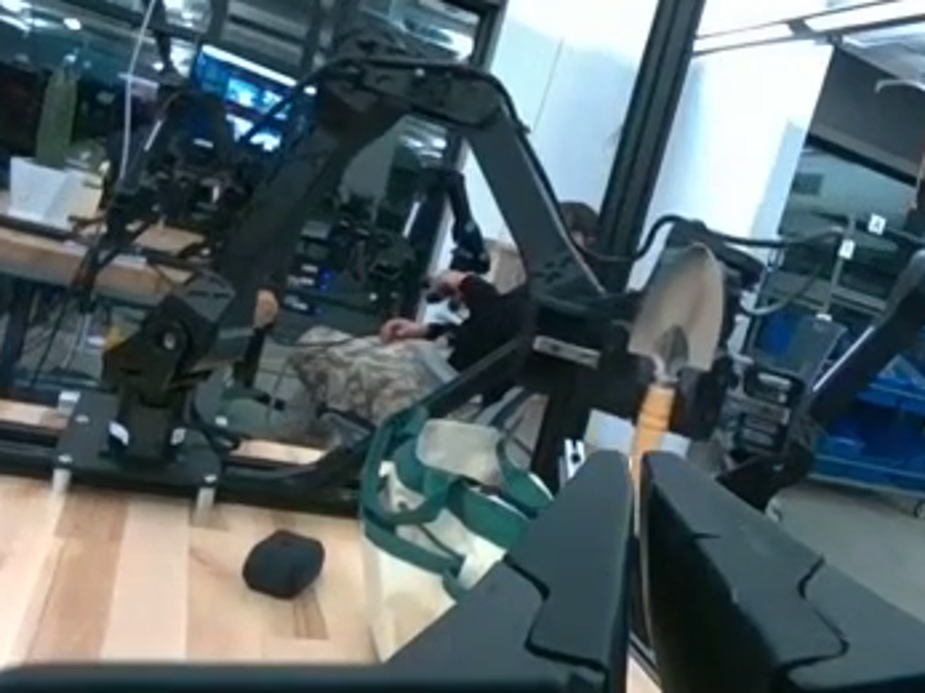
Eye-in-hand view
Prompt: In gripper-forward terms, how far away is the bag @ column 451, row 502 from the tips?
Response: ~0.310 m

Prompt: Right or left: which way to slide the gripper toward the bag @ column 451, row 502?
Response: Left

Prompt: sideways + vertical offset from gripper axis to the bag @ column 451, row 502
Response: Left: 0.070 m, down: 0.182 m

